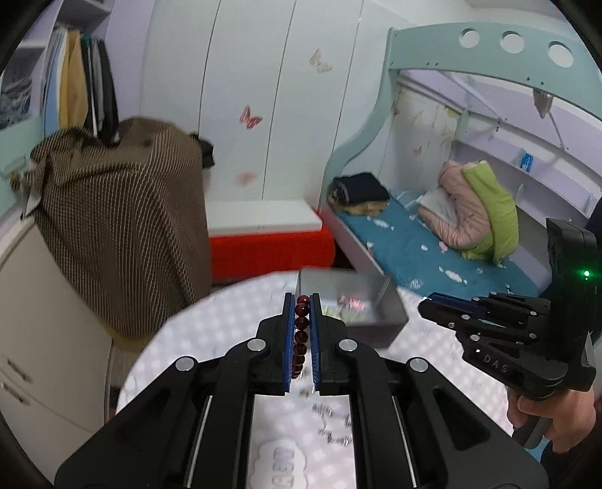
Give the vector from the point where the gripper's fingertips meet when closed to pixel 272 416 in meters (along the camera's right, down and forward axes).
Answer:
(-0.032, 0.160, 0.071)

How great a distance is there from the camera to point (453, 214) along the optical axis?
1.16 meters

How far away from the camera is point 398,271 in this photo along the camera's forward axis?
916mm

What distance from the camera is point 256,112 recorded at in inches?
42.48

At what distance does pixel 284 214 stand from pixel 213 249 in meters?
0.43

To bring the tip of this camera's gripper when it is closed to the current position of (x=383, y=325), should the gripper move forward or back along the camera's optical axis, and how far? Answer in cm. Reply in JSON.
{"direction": "forward", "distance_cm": 12.7}

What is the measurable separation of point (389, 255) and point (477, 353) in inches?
36.92

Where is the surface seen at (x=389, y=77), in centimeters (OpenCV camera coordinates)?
(54.7, -102.2, 109.3)

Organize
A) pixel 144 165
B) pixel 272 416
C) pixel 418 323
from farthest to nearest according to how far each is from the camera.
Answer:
pixel 144 165
pixel 418 323
pixel 272 416

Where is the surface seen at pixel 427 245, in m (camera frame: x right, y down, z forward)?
(0.686, 0.022, 1.131)

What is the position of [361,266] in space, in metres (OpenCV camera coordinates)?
(0.291, 0.121, 1.091)

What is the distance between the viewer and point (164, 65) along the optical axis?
74.5cm

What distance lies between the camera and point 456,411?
0.129 ft

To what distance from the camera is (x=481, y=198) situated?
39.23 inches

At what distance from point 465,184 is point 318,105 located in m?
0.97

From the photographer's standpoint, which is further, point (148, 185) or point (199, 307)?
point (148, 185)

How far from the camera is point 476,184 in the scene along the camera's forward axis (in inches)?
40.22

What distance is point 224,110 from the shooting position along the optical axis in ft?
3.33

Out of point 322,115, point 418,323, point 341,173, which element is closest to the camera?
point 418,323

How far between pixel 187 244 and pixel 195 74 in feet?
2.91

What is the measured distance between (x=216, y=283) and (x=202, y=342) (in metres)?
0.98

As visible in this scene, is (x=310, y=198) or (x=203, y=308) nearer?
(x=203, y=308)

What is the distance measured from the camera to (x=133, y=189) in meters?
0.42

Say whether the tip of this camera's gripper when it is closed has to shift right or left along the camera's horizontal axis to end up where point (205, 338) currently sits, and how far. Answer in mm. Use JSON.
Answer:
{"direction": "left", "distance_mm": 129}

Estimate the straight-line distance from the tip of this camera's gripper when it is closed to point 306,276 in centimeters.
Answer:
19.7

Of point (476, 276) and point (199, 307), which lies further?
point (476, 276)

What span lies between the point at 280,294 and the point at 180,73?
1.18 meters
